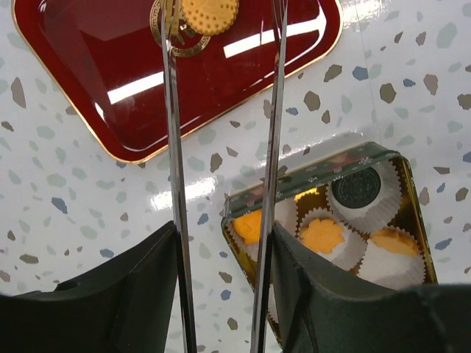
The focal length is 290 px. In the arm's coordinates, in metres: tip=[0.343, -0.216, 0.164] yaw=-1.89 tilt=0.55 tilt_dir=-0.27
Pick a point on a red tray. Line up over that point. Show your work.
Red tray: at (98, 48)
Spot straight below the gripper: (234, 160)
Gap right in the image: about -0.122 m
Gap up in the image: about 0.104 m
Image right, in the arm's axes = (cos(yaw), sin(yaw)) = (cos(-1.89), sin(-1.89)) = (-0.314, -0.949)
Image up, in the arm's axes = (-sin(yaw), cos(yaw)) = (0.949, -0.314)
Move = gap right * image right + gap up * image up = -0.122 * (-0.314, -0.949) + 0.104 * (0.949, -0.314) = (0.137, 0.083) m
Goal = tip + move = (0.343, -0.216) + (0.137, 0.083) = (0.480, -0.133) m
Length of the move = sqrt(0.137^2 + 0.083^2) = 0.160 m
Already lined up (within 0.02 m)? 0.160 >= 0.02, so no
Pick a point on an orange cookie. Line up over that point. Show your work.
Orange cookie: at (210, 18)
Spot straight below the gripper: (234, 160)
Gap right in the image: about -0.019 m
Gap up in the image: about 0.125 m
Image right, in the arm's axes = (cos(yaw), sin(yaw)) = (cos(-1.89), sin(-1.89)) = (-0.314, -0.949)
Image up, in the arm's axes = (-sin(yaw), cos(yaw)) = (0.949, -0.314)
Move = gap right * image right + gap up * image up = -0.019 * (-0.314, -0.949) + 0.125 * (0.949, -0.314) = (0.125, -0.021) m
Goal = tip + move = (0.343, -0.216) + (0.125, -0.021) = (0.468, -0.237) m
Length of the move = sqrt(0.125^2 + (-0.021)^2) = 0.127 m
Already lined up (within 0.02 m)? 0.127 >= 0.02, so no
